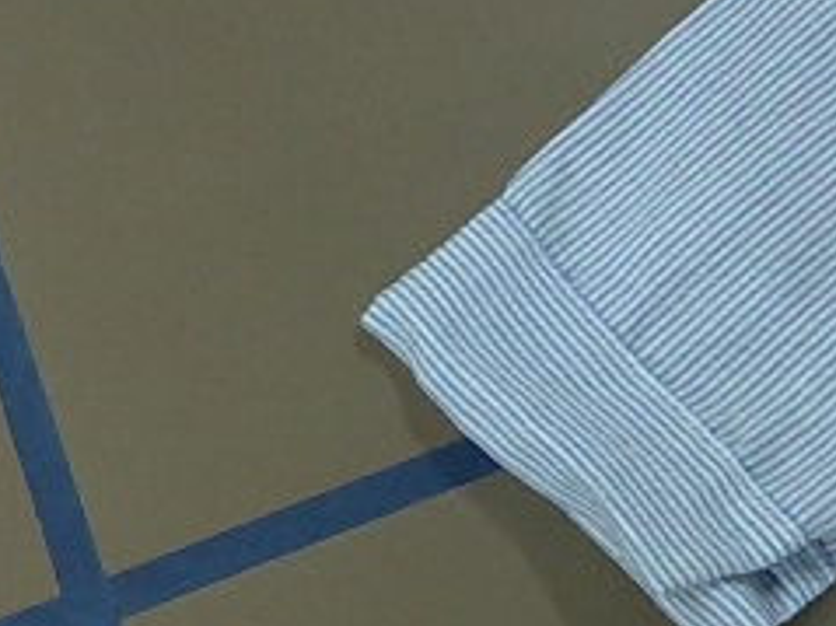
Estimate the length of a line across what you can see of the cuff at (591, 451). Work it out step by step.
Real size ~ 3.5 cm
Endpoints: (546, 493), (663, 387)
Size in pixels = sqrt((663 - 546)**2 + (493 - 387)**2) = 158 px
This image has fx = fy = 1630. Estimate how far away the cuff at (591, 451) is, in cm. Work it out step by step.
Depth = focal length * real size / size in pixels = 1630 * 3.5 / 158 = 36.1 cm
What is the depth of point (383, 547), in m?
0.360
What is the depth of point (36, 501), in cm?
36.2
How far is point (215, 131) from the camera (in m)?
0.385
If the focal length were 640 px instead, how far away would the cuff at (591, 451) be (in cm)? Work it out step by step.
Depth = focal length * real size / size in pixels = 640 * 3.5 / 158 = 14.2 cm
